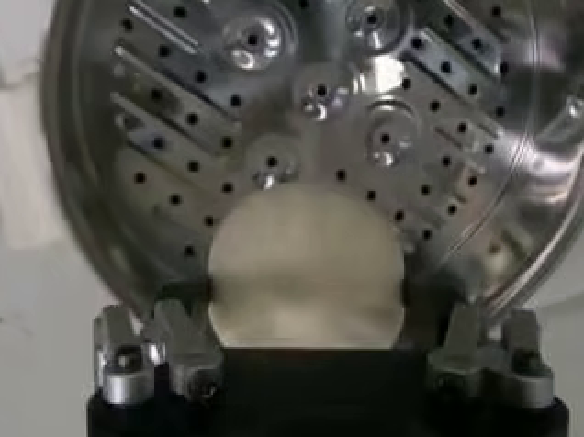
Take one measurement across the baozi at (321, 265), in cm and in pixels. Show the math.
Physical span: about 7.5 cm
Opposite edges: (208, 265), (403, 265)
Apparent span = 403 - 208 = 195 px
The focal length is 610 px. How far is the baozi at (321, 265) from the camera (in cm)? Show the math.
Distance = focal length * physical span / apparent span = 610 * 7.5 / 195 = 23.5 cm
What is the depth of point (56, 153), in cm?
27.4
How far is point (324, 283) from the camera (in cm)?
22.9
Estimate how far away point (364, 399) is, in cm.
14.9
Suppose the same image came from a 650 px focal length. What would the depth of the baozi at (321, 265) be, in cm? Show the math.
Distance = focal length * physical span / apparent span = 650 * 7.5 / 195 = 25.0 cm
